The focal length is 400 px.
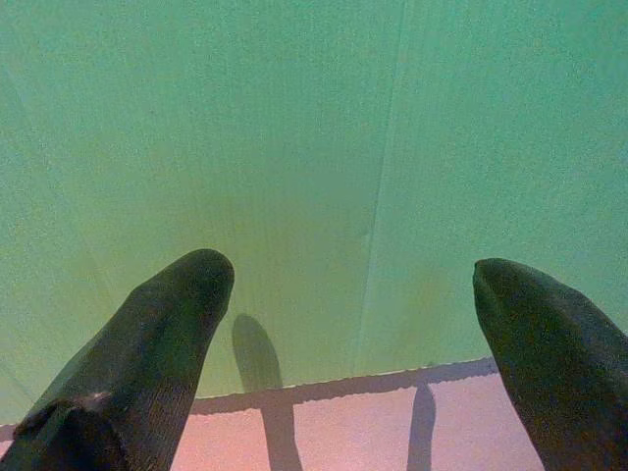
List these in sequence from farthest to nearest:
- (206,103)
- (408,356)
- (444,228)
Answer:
(408,356) → (444,228) → (206,103)

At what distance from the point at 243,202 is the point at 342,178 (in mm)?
29

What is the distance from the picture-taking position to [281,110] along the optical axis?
0.329 ft

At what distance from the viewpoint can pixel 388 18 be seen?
91 mm

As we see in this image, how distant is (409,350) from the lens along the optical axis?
0.584 ft

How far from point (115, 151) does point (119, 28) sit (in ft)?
0.093

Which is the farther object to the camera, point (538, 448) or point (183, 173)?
point (183, 173)

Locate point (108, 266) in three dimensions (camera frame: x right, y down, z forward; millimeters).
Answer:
(-62, 9, 120)

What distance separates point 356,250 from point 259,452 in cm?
15.4

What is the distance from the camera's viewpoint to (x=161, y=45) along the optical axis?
87 millimetres

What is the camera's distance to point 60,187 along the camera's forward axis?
4.02 inches

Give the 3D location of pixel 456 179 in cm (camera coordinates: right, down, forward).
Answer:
(4.3, -1.7, 12.3)

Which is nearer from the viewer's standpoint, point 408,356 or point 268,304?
point 268,304

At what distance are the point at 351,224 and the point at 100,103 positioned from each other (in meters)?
0.075

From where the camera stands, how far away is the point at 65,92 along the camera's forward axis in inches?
3.50

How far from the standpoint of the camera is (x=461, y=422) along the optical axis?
25.3 centimetres

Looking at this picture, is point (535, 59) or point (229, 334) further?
point (229, 334)

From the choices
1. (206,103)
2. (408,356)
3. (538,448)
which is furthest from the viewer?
(408,356)

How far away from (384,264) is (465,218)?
31mm

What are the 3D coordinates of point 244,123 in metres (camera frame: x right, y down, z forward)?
(-0.018, -0.028, 0.101)

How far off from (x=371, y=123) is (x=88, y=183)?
0.075m

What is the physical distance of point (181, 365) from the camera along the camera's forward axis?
0.235ft

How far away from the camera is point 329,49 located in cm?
9.3
